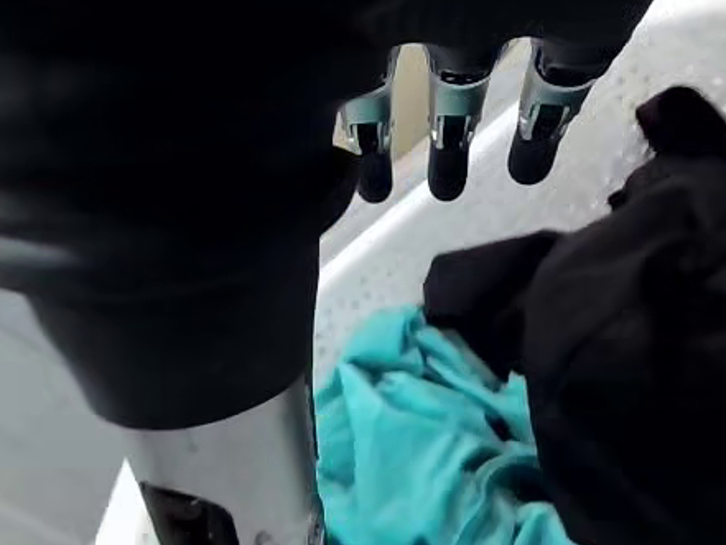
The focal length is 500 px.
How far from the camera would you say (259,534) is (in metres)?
0.08

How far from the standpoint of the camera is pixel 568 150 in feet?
0.95

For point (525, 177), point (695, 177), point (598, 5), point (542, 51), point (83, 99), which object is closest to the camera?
point (83, 99)

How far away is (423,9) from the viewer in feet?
0.21

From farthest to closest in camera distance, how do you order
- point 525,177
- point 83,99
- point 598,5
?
point 525,177, point 598,5, point 83,99

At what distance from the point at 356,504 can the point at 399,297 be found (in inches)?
4.66

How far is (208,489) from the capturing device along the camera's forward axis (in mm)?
71

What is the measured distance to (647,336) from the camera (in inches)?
7.65

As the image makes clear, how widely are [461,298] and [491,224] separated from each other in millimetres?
52

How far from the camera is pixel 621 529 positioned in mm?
171

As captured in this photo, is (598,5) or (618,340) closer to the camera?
(598,5)

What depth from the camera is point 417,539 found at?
196 mm

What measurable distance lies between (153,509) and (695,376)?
19.7cm

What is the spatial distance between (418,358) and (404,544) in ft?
0.32

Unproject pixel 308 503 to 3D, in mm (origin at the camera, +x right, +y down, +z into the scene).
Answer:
(-9, 40, 84)

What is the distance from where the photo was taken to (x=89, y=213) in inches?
2.05

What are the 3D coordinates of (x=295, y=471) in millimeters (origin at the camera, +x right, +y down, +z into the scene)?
(-11, 32, 78)

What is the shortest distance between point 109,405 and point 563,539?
0.18 meters

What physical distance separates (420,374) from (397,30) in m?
0.22

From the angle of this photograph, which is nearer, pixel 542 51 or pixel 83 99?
pixel 83 99

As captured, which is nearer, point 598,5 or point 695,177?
point 598,5

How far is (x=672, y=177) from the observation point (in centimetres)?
23.5

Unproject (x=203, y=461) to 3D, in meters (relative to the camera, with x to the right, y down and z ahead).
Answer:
(-0.022, 0.026, 0.069)
